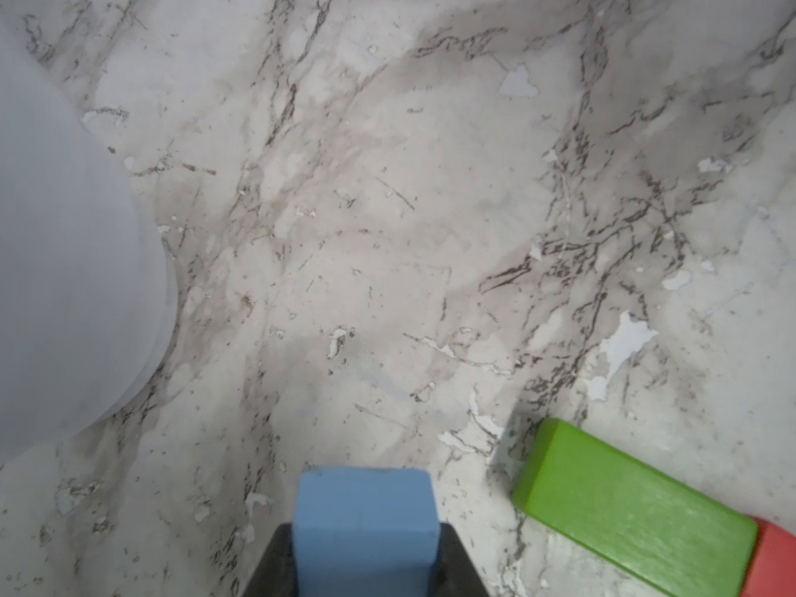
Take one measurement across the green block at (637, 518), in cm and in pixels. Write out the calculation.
Actual size ≈ 2.9 cm
Edges: (614, 563), (661, 473)
Size in the image = √((661 - 614)² + (563 - 473)²) = 102 px
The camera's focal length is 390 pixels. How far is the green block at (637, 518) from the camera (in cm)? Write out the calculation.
Depth = focal length × actual size / size in the image = 390 × 2.9 / 102 = 11.1 cm
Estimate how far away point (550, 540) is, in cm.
13.3
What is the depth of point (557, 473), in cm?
12.2
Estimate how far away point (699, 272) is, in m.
0.147
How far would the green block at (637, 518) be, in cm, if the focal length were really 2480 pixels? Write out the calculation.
Depth = focal length × actual size / size in the image = 2480 × 2.9 / 102 = 70.5 cm
